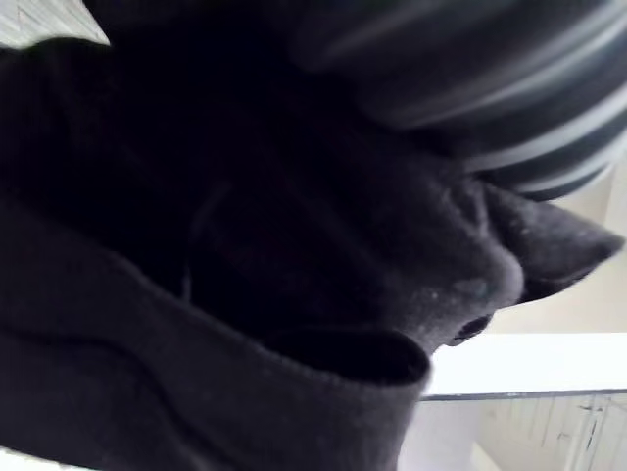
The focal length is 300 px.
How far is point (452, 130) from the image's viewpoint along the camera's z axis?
2.72 inches

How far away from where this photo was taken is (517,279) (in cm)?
7.1

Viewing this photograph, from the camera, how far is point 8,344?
0.186 ft

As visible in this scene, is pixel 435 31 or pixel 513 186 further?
pixel 513 186

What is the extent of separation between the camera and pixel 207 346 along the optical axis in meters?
0.06

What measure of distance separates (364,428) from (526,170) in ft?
0.23

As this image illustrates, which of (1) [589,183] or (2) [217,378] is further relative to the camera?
(1) [589,183]

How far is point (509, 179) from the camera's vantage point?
73mm

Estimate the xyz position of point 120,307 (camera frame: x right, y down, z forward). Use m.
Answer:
(-0.041, 0.013, 0.060)

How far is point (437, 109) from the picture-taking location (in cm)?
6.6

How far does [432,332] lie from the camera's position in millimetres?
70

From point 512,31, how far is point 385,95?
1.01 inches

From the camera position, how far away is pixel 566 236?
0.252 feet

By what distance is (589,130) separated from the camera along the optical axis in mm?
64

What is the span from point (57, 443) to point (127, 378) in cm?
1.6

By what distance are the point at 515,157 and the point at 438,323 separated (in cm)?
4.3

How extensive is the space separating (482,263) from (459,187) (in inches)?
0.72

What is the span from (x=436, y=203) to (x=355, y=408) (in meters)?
0.05

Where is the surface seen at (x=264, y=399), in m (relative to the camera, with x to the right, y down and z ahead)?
(-0.011, 0.029, 0.055)

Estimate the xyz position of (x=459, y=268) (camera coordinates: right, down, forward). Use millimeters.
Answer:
(31, 5, 66)
